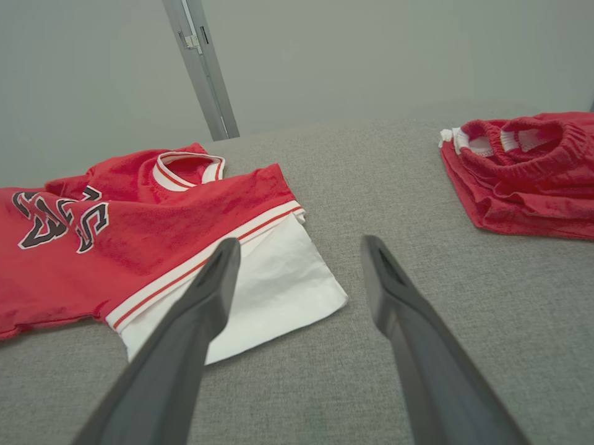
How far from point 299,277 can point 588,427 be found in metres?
0.16

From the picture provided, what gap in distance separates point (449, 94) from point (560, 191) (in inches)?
25.78

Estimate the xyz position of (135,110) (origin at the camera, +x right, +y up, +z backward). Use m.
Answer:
(-0.401, 0.278, -0.740)

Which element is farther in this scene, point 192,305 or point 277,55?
point 277,55

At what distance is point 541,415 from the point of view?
14.1cm

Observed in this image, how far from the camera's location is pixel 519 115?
377mm

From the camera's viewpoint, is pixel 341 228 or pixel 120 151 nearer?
pixel 341 228

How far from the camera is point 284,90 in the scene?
0.74m

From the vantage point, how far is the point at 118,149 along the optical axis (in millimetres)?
796

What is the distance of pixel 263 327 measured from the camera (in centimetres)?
18.8

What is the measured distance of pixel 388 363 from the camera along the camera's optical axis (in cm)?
16.7

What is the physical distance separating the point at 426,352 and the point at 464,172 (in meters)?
0.24

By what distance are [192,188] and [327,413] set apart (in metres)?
0.21

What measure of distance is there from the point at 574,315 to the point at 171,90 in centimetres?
80.4

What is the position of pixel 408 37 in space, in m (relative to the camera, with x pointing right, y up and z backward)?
(0.248, 0.412, -0.678)

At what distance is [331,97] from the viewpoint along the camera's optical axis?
2.476 feet

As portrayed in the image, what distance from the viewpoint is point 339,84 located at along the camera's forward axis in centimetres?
73.5

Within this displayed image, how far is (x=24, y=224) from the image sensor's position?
329 millimetres

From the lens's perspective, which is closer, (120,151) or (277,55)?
(277,55)

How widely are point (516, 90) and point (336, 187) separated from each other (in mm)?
745

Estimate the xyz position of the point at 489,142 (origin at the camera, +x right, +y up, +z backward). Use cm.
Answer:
(17.6, 7.3, -28.1)

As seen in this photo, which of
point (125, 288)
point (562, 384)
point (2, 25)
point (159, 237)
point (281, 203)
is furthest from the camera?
point (2, 25)

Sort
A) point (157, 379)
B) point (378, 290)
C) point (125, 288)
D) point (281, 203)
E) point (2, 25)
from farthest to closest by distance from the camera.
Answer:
point (2, 25), point (281, 203), point (125, 288), point (378, 290), point (157, 379)
